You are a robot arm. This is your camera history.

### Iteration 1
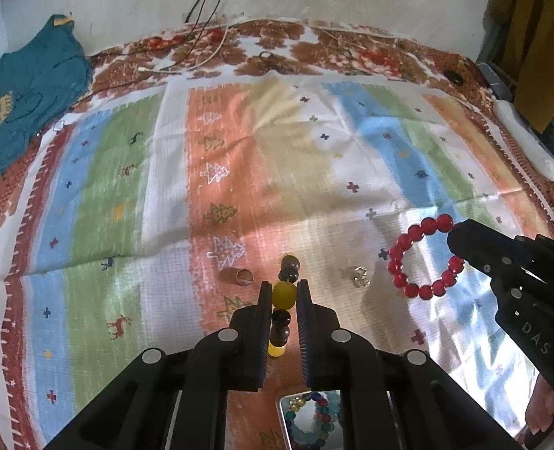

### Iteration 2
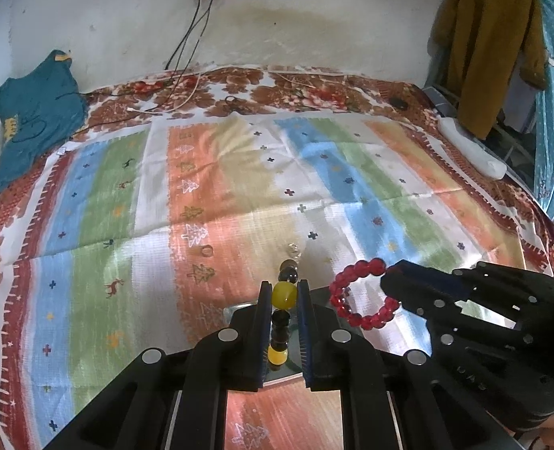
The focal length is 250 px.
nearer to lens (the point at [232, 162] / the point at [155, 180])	The point at [155, 180].
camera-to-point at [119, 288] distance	11.7 inches.
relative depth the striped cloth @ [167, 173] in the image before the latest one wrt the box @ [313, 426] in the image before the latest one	6.0 inches.
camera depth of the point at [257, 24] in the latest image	29.2 inches.
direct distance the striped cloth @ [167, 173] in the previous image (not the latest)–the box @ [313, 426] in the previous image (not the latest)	14.6 inches.
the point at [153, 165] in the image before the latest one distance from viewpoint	13.4 inches.
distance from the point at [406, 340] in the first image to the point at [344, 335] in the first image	8.7 inches.
